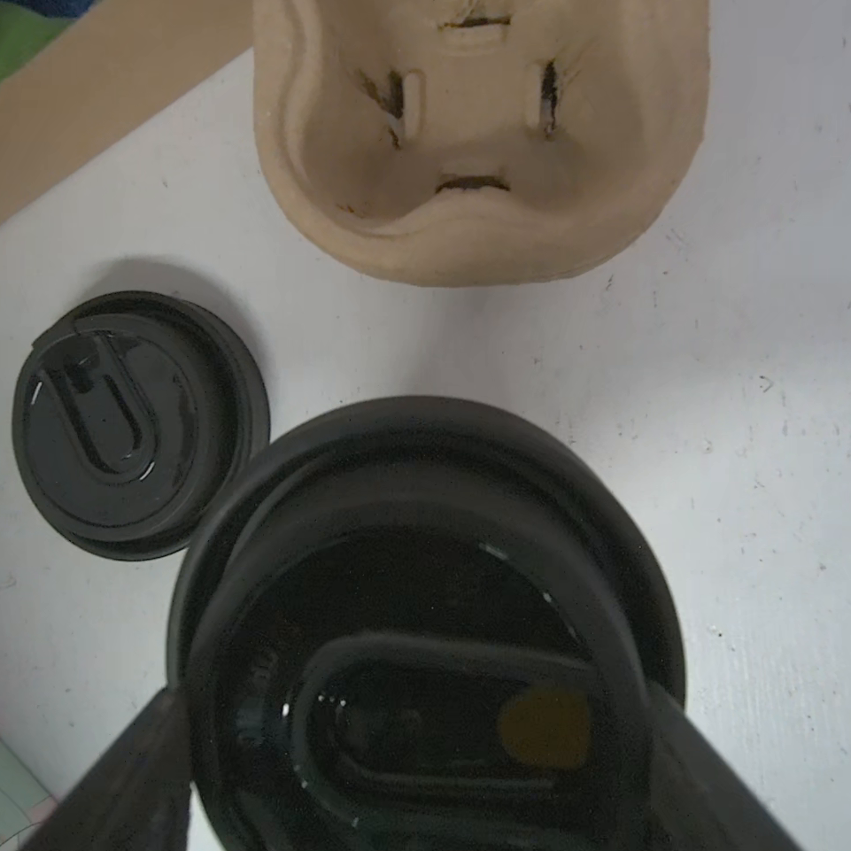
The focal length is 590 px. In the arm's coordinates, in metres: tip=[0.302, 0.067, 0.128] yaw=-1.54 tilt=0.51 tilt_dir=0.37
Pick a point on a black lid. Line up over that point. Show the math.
Black lid: at (140, 396)
Where the gripper would land: (390, 722)
Gap right in the picture ≈ -0.094 m
Gap up in the picture ≈ 0.047 m
Picture right, in the arm's axes = (cos(yaw), sin(yaw)) = (cos(-1.54), sin(-1.54)) = (0.031, -1.000)
Picture up, in the arm's axes = (-sin(yaw), cos(yaw)) = (1.000, 0.031)
Move = gap right × picture right + gap up × picture up = -0.094 × (0.031, -1.000) + 0.047 × (1.000, 0.031) = (0.044, 0.095) m
Goal = tip + move = (0.302, 0.067) + (0.044, 0.095) = (0.346, 0.162) m
Distance to move = √(0.044² + 0.095²) = 0.105 m
Already lined up (within 0.02 m)? 0.105 ≥ 0.02, so no
